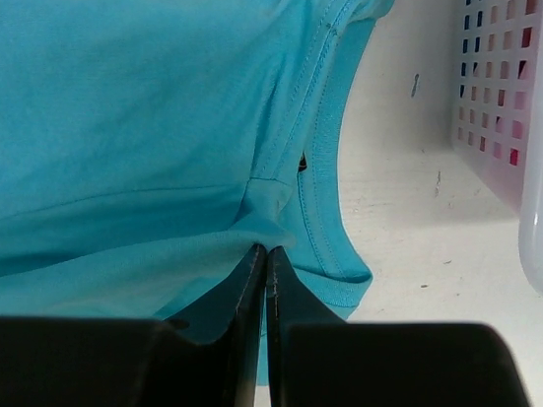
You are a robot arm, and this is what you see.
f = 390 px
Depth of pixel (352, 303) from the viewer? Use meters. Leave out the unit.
0.227
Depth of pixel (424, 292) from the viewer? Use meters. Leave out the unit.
0.249
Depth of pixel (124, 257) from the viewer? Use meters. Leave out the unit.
0.193
